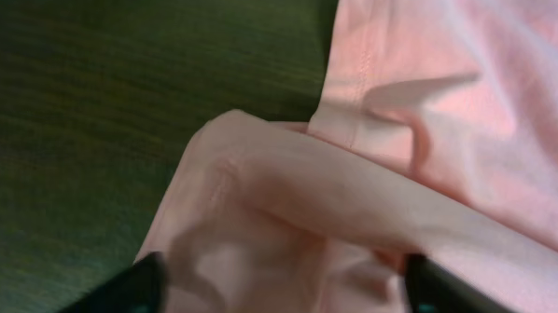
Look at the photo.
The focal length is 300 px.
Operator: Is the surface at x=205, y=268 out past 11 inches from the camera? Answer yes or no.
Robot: No.
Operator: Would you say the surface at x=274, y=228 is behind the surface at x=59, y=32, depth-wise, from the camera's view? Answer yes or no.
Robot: No.
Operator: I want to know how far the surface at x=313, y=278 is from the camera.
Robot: Approx. 4.5 inches.
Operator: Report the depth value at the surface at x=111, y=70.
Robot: Approx. 5.8 inches.
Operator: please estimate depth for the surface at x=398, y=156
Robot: Approx. 5.0 inches.
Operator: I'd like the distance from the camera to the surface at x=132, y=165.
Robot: Approx. 5.4 inches.
